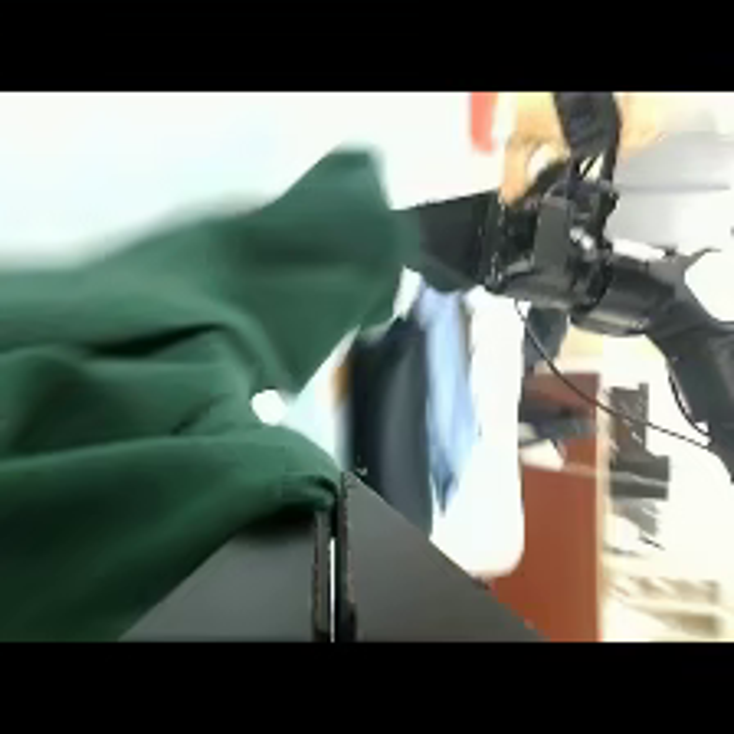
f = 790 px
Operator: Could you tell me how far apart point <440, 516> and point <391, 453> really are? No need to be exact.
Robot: 25 cm.
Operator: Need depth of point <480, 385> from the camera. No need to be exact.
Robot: 126 cm.
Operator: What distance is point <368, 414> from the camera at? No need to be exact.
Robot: 75 cm.
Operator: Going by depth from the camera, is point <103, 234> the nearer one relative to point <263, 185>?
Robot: Yes.
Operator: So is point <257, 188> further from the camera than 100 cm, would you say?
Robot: No.
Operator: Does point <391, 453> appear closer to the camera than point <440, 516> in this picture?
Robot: Yes.
